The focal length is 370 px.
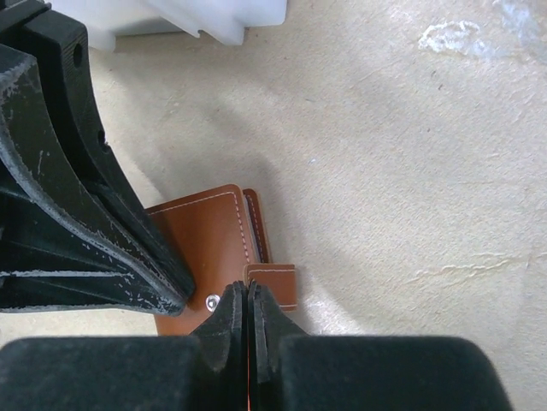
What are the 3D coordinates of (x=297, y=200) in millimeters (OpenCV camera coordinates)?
(12, -2, 183)

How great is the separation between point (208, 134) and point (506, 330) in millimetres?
164

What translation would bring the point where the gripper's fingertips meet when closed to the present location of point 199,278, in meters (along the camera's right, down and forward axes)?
(-0.026, 0.006, 0.026)

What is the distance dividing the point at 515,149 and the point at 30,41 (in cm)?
17.2

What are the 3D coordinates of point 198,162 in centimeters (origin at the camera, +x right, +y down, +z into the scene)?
(-4.2, -2.4, 20.6)

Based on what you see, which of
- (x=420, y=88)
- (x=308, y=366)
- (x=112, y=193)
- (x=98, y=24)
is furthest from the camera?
(x=98, y=24)

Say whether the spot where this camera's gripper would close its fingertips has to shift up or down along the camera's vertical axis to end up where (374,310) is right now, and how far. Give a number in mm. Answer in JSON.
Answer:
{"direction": "down", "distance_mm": 19}

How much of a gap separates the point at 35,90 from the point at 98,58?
0.522 ft

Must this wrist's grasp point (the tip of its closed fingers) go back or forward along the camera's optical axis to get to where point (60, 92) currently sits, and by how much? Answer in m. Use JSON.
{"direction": "back", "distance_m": 0.035}

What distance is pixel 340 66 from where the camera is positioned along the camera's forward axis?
17.3 centimetres

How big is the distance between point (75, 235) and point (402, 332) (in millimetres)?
142

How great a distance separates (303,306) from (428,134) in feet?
0.321

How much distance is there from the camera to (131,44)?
0.222m

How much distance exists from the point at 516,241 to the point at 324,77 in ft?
0.350

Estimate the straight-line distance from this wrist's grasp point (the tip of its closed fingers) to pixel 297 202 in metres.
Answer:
0.051

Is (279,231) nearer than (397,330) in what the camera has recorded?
No

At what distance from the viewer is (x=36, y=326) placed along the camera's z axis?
0.883 feet

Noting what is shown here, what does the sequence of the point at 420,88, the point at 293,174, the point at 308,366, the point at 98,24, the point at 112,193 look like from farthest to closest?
the point at 98,24 > the point at 293,174 > the point at 420,88 > the point at 112,193 > the point at 308,366

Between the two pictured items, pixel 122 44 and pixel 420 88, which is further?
pixel 122 44

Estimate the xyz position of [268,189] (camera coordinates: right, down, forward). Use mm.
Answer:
(-3, -8, 189)

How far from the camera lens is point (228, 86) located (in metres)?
0.196

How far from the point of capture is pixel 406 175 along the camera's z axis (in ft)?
0.537

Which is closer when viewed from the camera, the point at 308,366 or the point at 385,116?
the point at 308,366

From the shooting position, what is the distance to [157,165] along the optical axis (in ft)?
0.711

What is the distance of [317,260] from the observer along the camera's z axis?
18.1 cm

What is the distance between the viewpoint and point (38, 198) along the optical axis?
4.04 inches

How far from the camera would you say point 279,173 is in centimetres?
18.7
